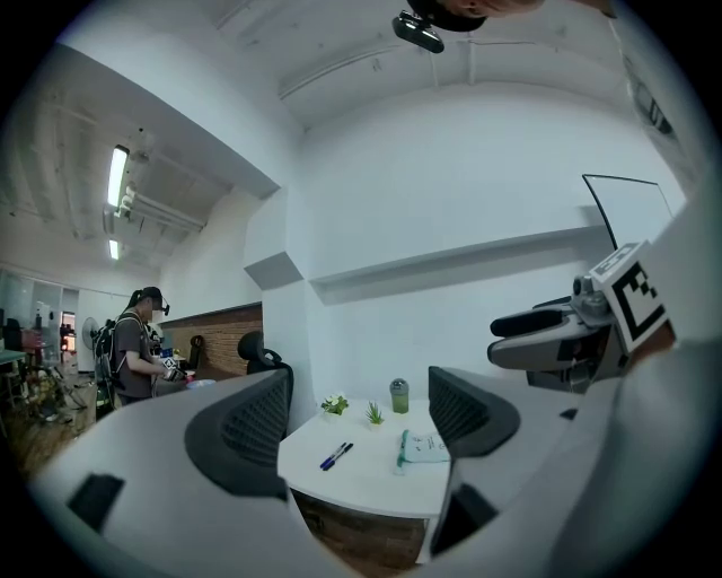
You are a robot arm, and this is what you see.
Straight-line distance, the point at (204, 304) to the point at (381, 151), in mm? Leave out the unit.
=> 2390
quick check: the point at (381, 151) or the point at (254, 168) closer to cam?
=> point at (254, 168)
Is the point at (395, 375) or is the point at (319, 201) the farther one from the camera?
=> point at (319, 201)
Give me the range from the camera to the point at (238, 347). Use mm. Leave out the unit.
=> 849
